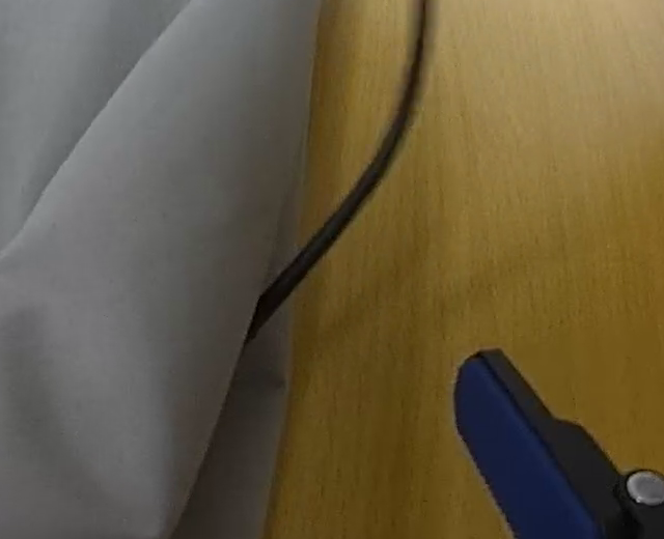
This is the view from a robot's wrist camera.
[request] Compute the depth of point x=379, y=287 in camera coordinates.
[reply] Approximately 6.7 in.
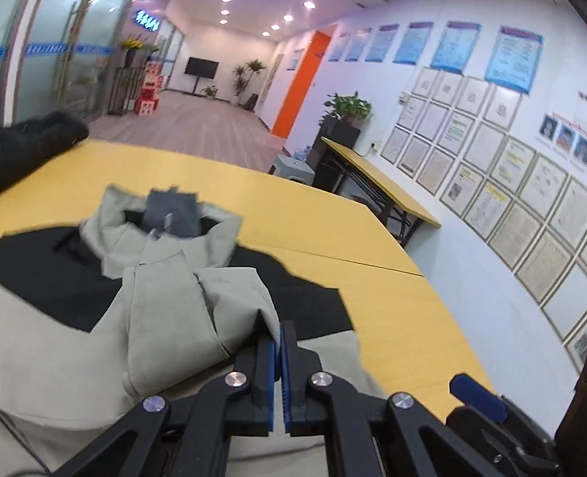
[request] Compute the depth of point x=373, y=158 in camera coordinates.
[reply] Approximately 90.7 in.
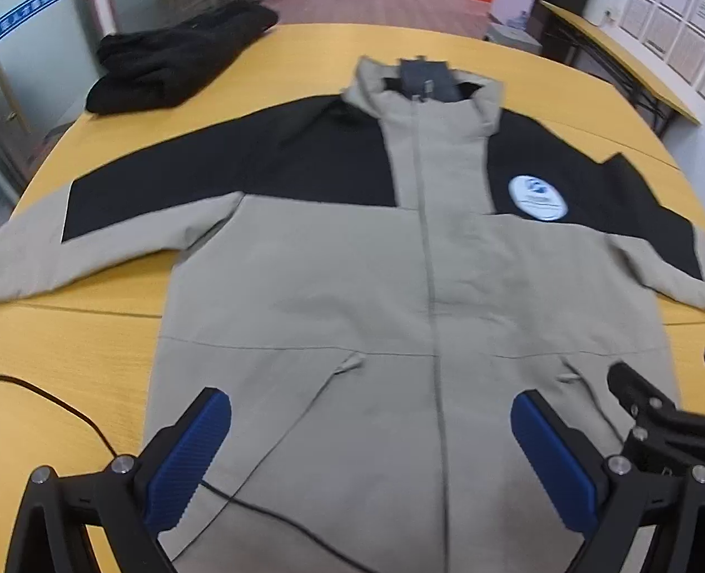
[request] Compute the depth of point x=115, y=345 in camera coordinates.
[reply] Approximately 10.6 in.
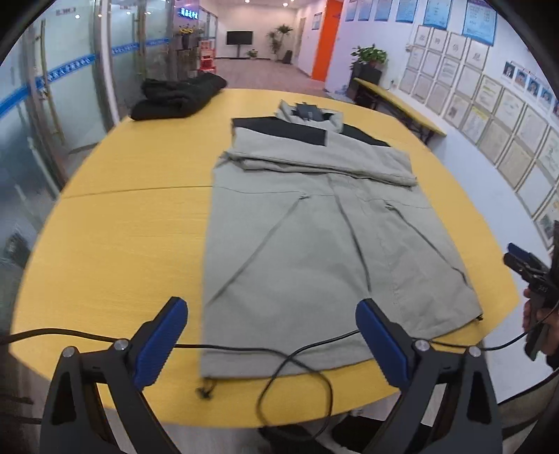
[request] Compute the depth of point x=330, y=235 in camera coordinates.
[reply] Approximately 13.9 in.
